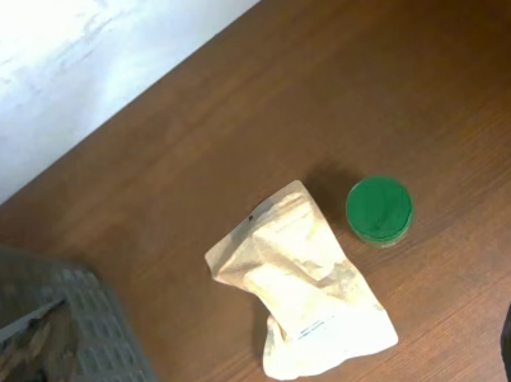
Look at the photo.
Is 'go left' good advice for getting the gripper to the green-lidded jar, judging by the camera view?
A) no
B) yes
A
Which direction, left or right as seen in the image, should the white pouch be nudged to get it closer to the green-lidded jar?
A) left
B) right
B
